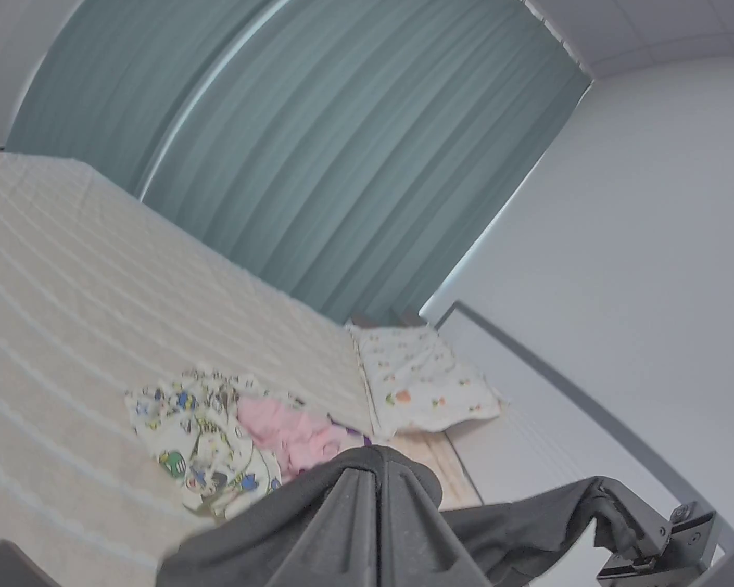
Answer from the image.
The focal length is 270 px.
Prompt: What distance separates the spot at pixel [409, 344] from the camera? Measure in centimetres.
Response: Approximately 115.8 cm.

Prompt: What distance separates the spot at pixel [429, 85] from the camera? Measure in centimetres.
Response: Approximately 132.6 cm.

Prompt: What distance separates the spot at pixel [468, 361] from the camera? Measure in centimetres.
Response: Approximately 101.3 cm.

